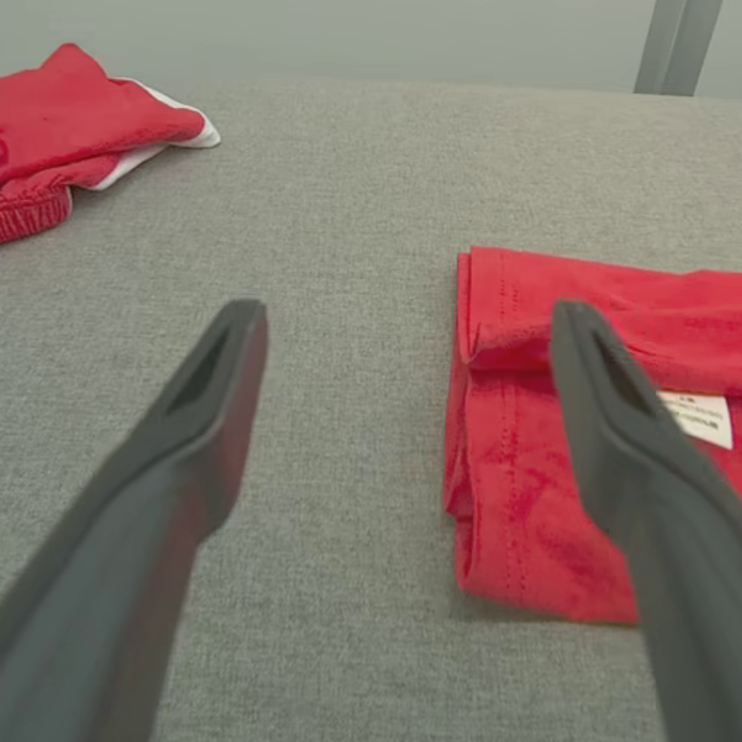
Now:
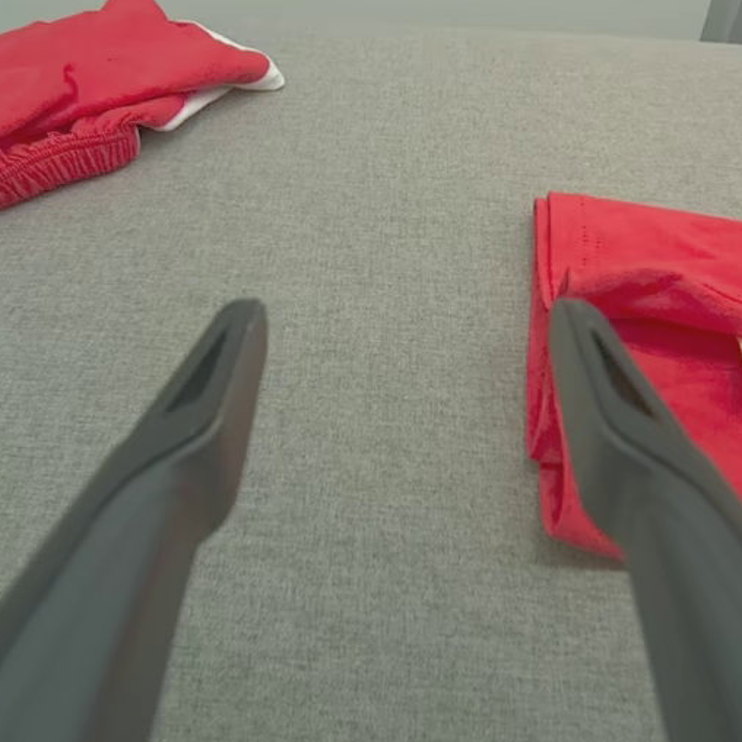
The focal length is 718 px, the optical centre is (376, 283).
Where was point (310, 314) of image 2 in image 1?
hidden
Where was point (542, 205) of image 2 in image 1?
[465, 258]
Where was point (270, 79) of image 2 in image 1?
[206, 136]
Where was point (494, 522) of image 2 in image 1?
[410, 577]
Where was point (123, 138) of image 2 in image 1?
[53, 198]
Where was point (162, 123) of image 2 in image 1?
[95, 182]
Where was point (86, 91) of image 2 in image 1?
[17, 152]
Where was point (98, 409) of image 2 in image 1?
[17, 475]
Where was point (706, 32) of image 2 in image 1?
[639, 84]
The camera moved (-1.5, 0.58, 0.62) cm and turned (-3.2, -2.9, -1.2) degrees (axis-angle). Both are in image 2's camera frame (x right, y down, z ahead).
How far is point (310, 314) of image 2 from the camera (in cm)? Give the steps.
Same point in image 1: hidden, so can't triangulate
Depth by eye ~ 25.6 cm
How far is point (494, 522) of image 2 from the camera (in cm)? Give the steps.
Same point in image 1: (410, 577)
Lens distortion: small
Without the rotation = (410, 577) rotated by (3.2, 2.9, 1.2) degrees = (440, 533)
Disparity in x = 440 - 494 = -54 px
Pixels from centre = 440 - 376 = 64 px
Depth = (focal length * move right - pixels from centre * move ahead) / disparity = (718 * (-1.5) - 64 * 0.62) / (-54) = (-1077 - 39.68) / (-54) = -1116.68 / (-54) = 20.7 cm
